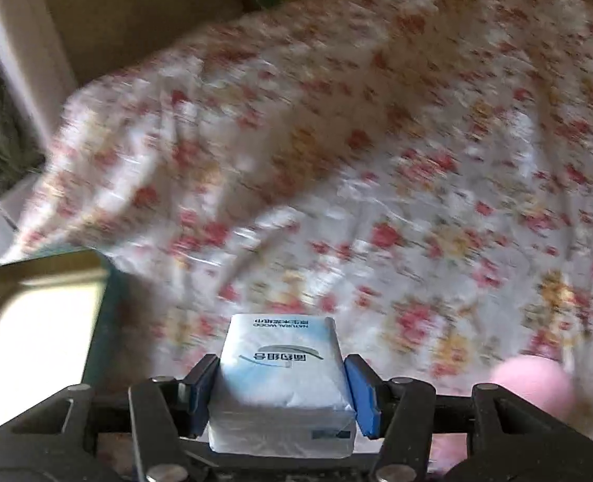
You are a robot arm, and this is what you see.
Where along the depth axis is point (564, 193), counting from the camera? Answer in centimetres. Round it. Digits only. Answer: 28
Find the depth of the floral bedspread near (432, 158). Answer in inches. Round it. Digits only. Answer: 13
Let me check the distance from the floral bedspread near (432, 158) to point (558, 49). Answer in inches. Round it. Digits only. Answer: 13
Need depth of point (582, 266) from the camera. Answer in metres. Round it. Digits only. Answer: 0.23
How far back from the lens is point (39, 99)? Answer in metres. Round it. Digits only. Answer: 0.41
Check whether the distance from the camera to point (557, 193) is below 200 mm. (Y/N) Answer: N
